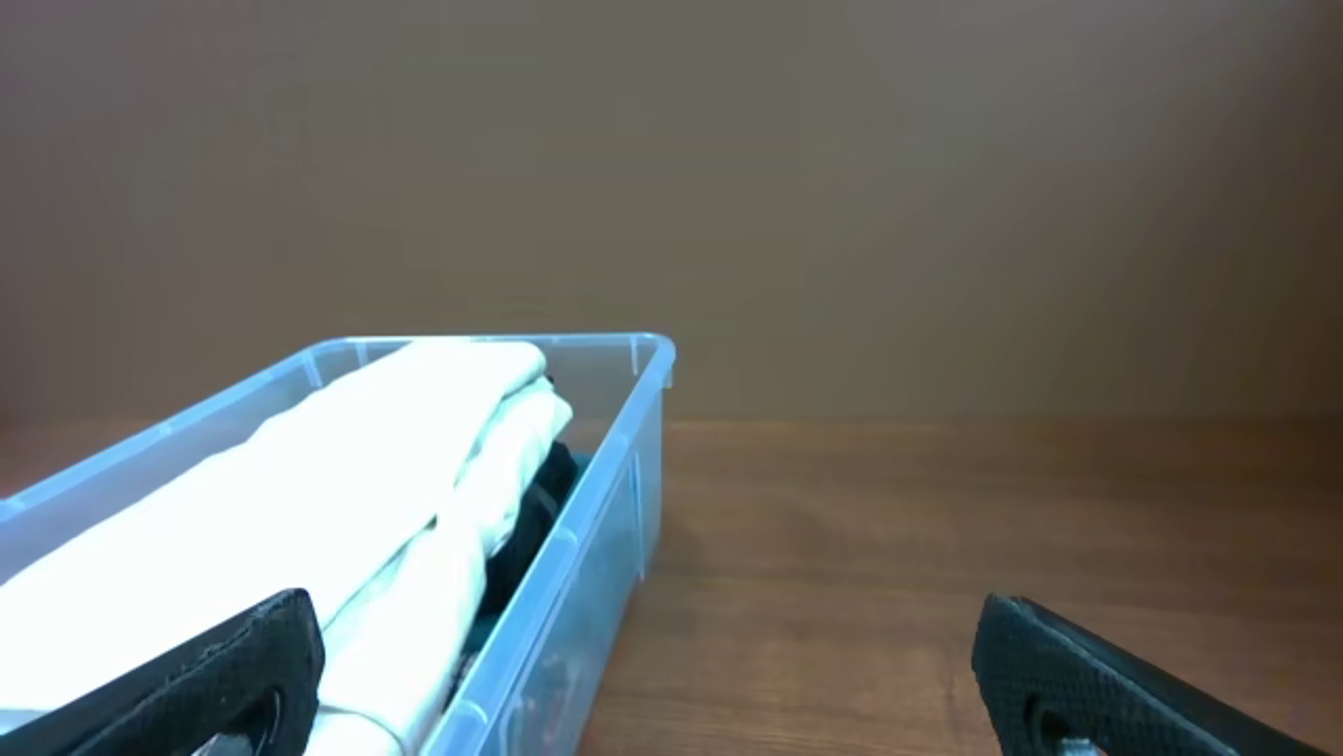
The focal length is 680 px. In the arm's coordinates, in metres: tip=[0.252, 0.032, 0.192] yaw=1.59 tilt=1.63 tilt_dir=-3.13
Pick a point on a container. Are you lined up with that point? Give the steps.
Container: at (496, 723)
Going straight down, the gripper lands: below the image
Offset right in the image ≈ -0.051 m
Offset up in the image ≈ 0.061 m
Image right, in the arm's axes = (cos(yaw), sin(yaw)) = (cos(1.59), sin(1.59)) = (-0.019, 1.000)
Image up, in the arm's axes = (-sin(yaw), cos(yaw)) = (-1.000, -0.019)
Move = offset right × image right + offset up × image up = -0.051 × (-0.019, 1.000) + 0.061 × (-1.000, -0.019) = (-0.060, -0.052) m
Goal = tip + move = (0.252, 0.032) + (-0.060, -0.052) = (0.192, -0.020) m
Distance to move = √((-0.060)² + (-0.052)²) = 0.079 m
Lined up (within 0.02 m)? 0.079 ≥ 0.02, so no
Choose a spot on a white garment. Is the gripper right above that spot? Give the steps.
White garment: at (301, 511)
Going straight down, the gripper lands: below the image
Offset right in the image ≈ -0.159 m
Offset up in the image ≈ 0.169 m
Image right, in the arm's axes = (cos(yaw), sin(yaw)) = (cos(1.59), sin(1.59)) = (-0.019, 1.000)
Image up, in the arm's axes = (-sin(yaw), cos(yaw)) = (-1.000, -0.019)
Move = offset right × image right + offset up × image up = -0.159 × (-0.019, 1.000) + 0.169 × (-1.000, -0.019) = (-0.166, -0.162) m
Goal = tip + move = (0.252, 0.032) + (-0.166, -0.162) = (0.086, -0.130) m
Distance to move = √((-0.166)² + (-0.162)²) = 0.232 m
Lined up (within 0.02 m)? 0.232 ≥ 0.02, so no
